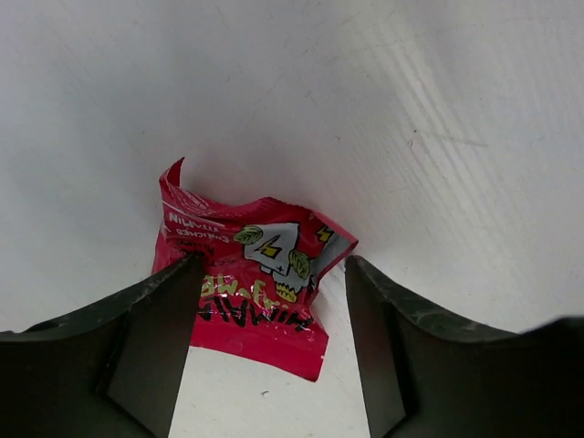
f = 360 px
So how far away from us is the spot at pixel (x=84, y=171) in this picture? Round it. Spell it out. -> six inches
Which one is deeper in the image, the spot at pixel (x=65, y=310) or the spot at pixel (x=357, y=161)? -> the spot at pixel (x=65, y=310)
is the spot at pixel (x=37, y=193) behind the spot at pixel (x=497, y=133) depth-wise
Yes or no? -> yes
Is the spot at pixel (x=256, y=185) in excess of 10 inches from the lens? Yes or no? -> no
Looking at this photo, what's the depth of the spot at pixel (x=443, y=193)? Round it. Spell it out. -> five inches
